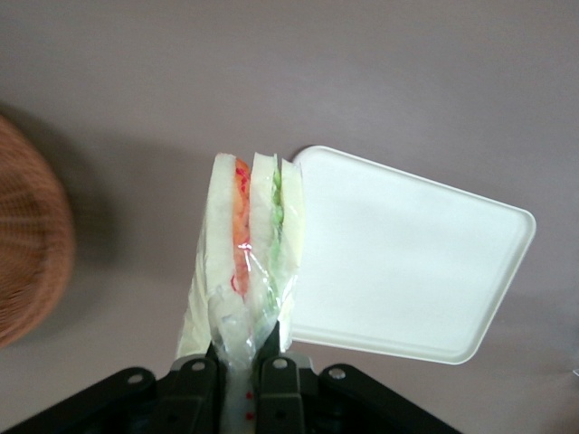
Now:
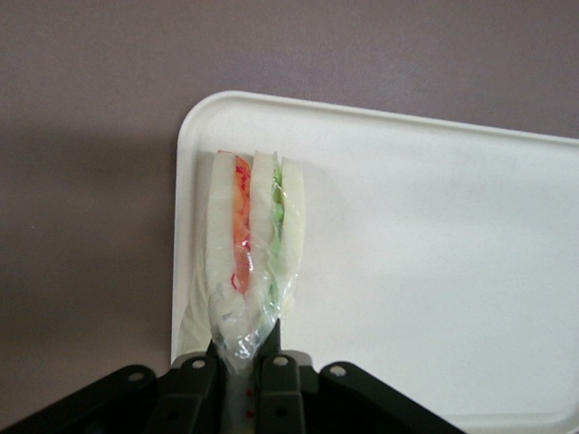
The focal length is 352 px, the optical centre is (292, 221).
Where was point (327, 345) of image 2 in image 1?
[339, 286]
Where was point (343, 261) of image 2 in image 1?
[356, 240]
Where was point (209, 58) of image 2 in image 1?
[313, 128]
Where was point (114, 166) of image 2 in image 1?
hidden
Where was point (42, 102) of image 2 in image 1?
[229, 135]
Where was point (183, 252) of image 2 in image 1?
hidden
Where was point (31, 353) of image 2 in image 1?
[183, 263]
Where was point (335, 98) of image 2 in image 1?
[368, 156]
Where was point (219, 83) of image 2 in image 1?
[315, 140]
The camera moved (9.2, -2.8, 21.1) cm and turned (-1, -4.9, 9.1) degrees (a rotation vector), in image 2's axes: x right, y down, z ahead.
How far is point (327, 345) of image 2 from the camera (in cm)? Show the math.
Same point in image 1: (339, 286)
Lens distortion: small
With the camera's turn undone = (339, 286) rotated by (1, 4.9, -9.1) degrees = (379, 270)
Disparity in y = 270 − 345 = -75 px
Pixels from centre = 270 − 221 = 49 px
Depth = (focal length × move down − pixels from centre × move ahead) ÷ disparity = (352 × (-2.8) − 49 × 21.1) ÷ (-75) = (-985.6 − 1033.9) ÷ (-75) = -2019.5 ÷ (-75) = 26.9 cm
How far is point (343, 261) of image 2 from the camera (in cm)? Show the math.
Same point in image 1: (356, 240)
Lens distortion: small
With the camera's turn undone = (356, 240) rotated by (1, 4.9, -9.1) degrees = (389, 221)
Disparity in x = 389 − 343 = 46 px
Pixels from centre = 389 − 292 = 97 px
Depth = (focal length × move right − pixels from centre × move ahead) ÷ disparity = (352 × 9.2 − 97 × 21.1) ÷ 46 = (3238.4 − 2046.7) ÷ 46 = 1191.7 ÷ 46 = 25.9 cm
